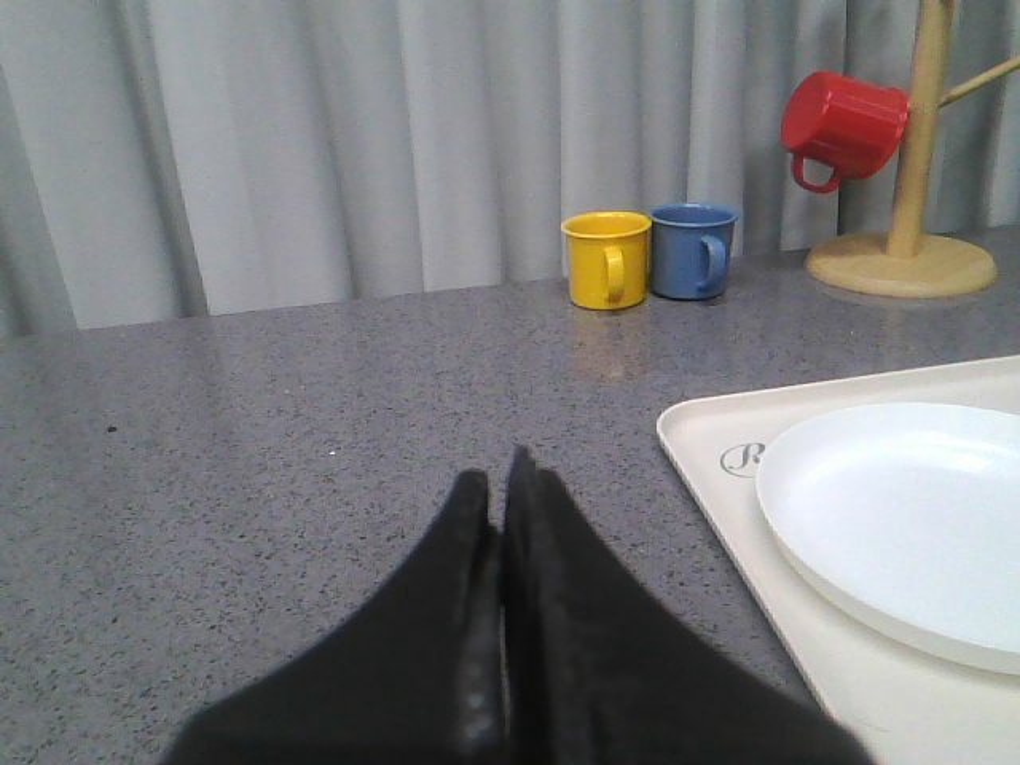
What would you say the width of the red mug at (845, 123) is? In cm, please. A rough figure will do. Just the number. 9
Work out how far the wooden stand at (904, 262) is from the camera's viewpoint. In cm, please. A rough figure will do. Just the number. 69
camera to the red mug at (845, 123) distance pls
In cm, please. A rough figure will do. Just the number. 61
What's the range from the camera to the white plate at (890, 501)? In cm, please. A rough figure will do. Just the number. 40
